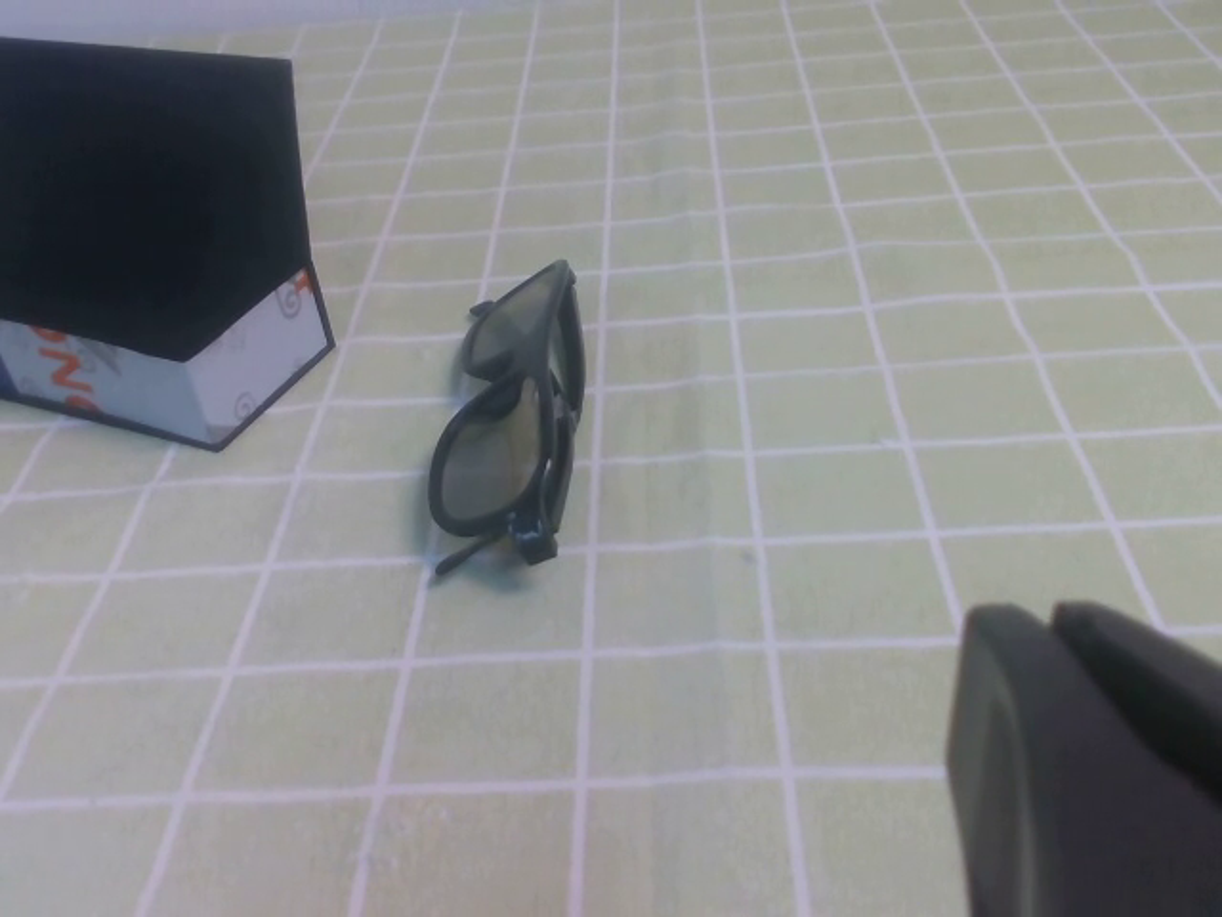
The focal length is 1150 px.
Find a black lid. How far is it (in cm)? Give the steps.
Position in the image: (155, 199)
Endpoints: (155, 50), (155, 354)
Size in pixels = 354 - 50 = 304 px
Physical size: about 10.7 cm
Depth = focal length * physical size / size in pixels = 1150 * 10.7 / 304 = 40.5 cm
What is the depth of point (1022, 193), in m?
0.473
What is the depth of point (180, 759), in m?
0.296
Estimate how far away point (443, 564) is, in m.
0.333
